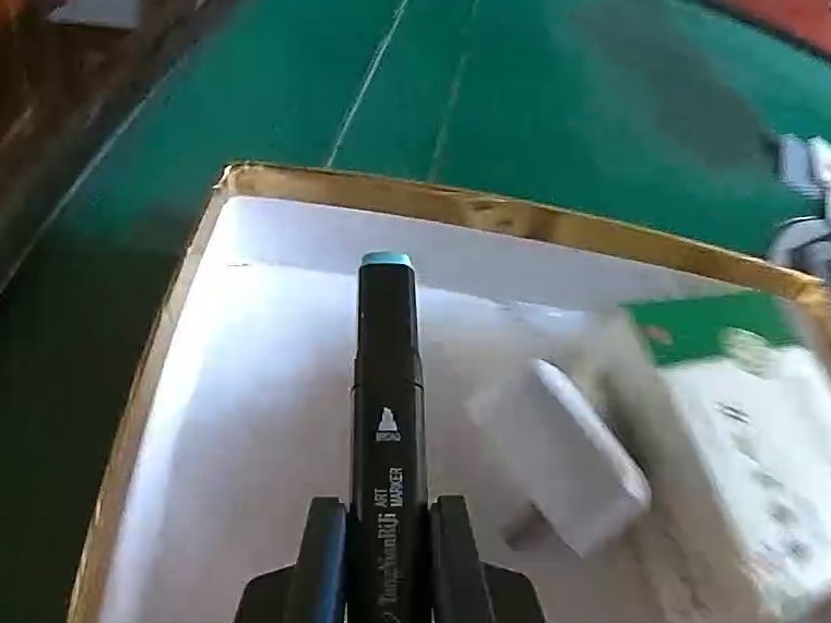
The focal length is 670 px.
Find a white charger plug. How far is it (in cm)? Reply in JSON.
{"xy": [572, 471], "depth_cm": 16.1}
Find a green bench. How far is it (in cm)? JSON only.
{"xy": [501, 68], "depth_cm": 35.8}
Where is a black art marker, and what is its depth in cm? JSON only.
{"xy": [387, 482], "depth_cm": 11.9}
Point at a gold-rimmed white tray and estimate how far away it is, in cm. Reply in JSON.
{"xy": [501, 206], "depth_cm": 21.6}
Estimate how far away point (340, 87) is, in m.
0.317
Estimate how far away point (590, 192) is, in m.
0.301
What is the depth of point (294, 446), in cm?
19.3
